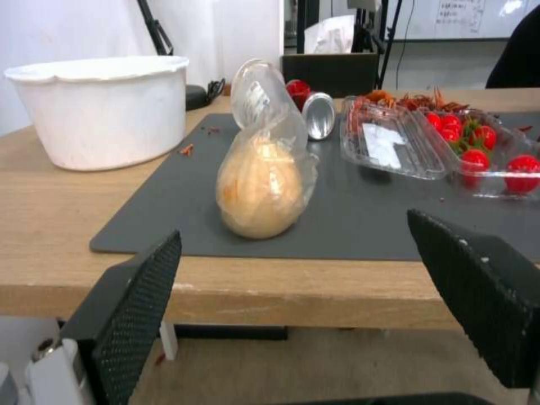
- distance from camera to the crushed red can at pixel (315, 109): 16 inches
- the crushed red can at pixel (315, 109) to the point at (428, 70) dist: 110 inches
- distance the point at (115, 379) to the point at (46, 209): 11 inches
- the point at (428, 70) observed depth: 103 inches
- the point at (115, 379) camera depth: 3 inches
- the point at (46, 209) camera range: 11 inches
